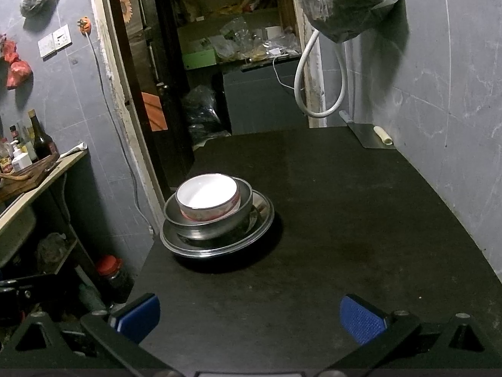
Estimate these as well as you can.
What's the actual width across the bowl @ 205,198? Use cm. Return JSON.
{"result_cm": 8.4}
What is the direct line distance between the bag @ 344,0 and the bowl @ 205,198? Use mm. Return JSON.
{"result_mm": 463}
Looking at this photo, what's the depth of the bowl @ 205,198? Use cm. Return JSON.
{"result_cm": 36.7}
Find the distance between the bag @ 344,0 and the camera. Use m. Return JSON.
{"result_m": 0.385}
